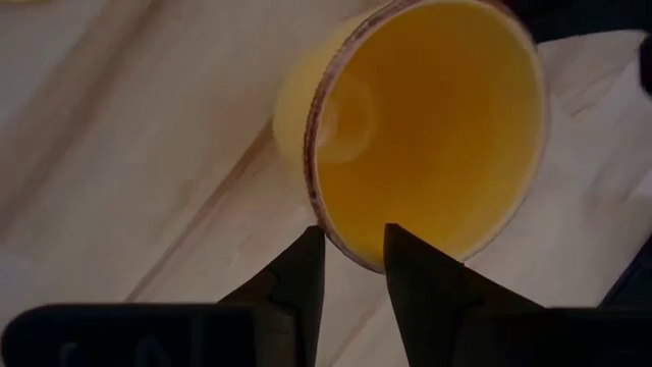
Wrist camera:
Query: what's the real distance the spot at pixel <173, 204> to the spot at pixel <75, 253>
Result: I get 53 mm.
Query: the spot at pixel <586, 186> vs the spot at pixel <132, 252>, which is further away
Result: I'd go with the spot at pixel <586, 186>.
Query: The spot at pixel <586, 186> from the spot at pixel <57, 238>, distance?
Result: roughly 371 mm
Query: Say the depth of the spot at pixel <72, 251>.
Result: That's 166 mm.
Query: camera to the spot at pixel <57, 238> distance pls
Result: It's roughly 163 mm from the lens.
